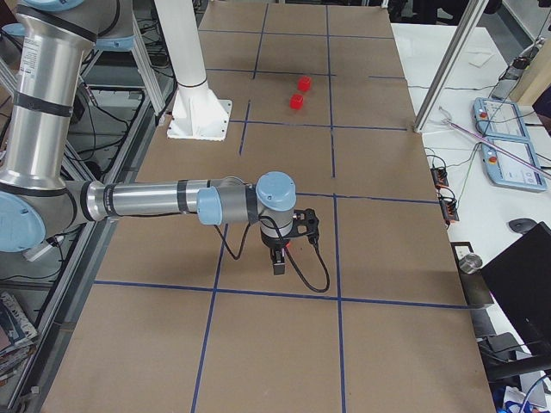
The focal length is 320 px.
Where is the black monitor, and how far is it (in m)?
(519, 280), 0.856 m
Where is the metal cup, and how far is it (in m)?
(468, 264), 1.084 m
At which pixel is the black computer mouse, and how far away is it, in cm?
(522, 225), 125.9 cm
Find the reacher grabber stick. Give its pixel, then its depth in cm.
(449, 120), 164.8 cm
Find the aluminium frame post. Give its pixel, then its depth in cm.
(467, 22), 104.6 cm
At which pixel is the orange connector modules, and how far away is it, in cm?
(448, 205), 129.3 cm
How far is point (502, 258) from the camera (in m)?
0.91
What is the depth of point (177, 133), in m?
1.42
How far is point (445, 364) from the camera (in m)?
0.90
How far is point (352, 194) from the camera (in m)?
1.24
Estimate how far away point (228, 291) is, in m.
1.02
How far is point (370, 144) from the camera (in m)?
1.40
